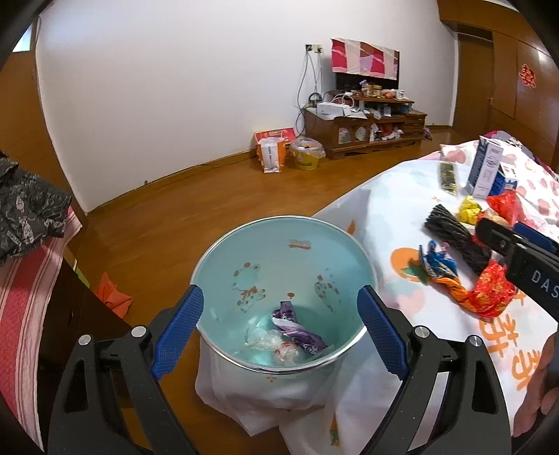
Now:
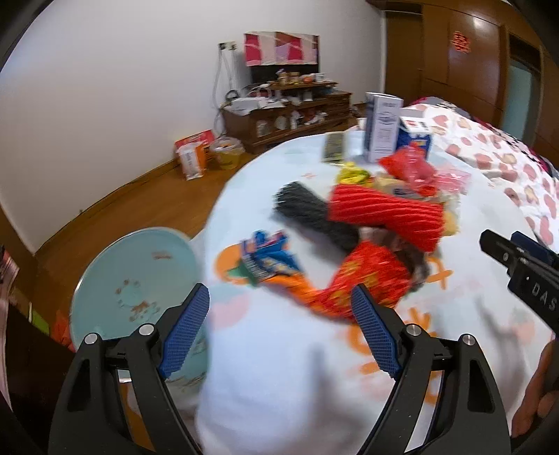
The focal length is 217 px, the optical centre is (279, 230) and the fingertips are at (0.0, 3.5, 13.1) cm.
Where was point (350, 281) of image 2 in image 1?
[487, 287]
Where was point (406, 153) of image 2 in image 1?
[510, 198]
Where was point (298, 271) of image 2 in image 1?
[456, 275]
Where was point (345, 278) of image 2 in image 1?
[483, 284]
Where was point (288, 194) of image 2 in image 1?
[438, 214]
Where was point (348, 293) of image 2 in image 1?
[486, 295]
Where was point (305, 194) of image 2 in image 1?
[451, 216]
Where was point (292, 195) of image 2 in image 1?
[443, 216]
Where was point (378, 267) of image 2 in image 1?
[503, 279]
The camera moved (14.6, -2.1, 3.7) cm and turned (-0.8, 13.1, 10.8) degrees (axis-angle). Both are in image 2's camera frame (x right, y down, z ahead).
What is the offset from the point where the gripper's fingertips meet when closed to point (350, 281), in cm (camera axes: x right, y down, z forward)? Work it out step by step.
In image 1: (487, 287)
Lens distortion: too large to triangulate
Estimated depth ≈ 16.1 cm
Right of the camera ≈ 5.7 cm
Down from the camera ≈ 4.0 cm
Offset = (right, down, depth) - fingertips = (5.7, 4.0, 16.1) - (0.0, 3.5, 13.1) = (5.7, 0.5, 3.0) cm
Would the fingertips close on that exact spot? no
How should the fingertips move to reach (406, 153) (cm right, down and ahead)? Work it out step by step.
In image 1: (510, 198)
Lens distortion: too large to triangulate
Estimated depth ≈ 23.0 cm
Right of the camera ≈ 16.3 cm
Down from the camera ≈ -9.9 cm
Offset = (right, down, depth) - fingertips = (16.3, -9.9, 23.0) - (0.0, 3.5, 13.1) = (16.3, -13.4, 9.9) cm
Would the fingertips close on that exact spot? no
